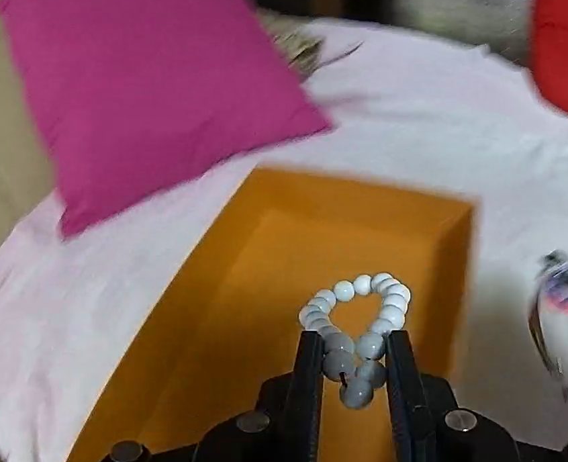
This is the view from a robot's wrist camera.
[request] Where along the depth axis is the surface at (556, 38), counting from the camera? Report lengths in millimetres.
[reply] About 707 millimetres.
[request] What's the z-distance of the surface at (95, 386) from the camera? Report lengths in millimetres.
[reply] Maybe 296 millimetres.
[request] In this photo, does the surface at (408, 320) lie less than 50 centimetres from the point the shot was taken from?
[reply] Yes.
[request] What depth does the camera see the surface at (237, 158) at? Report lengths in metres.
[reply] Roughly 0.520 metres from the viewpoint.
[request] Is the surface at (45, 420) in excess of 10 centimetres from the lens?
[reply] Yes.
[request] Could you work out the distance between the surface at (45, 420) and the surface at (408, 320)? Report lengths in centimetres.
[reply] My estimate is 31.4 centimetres.
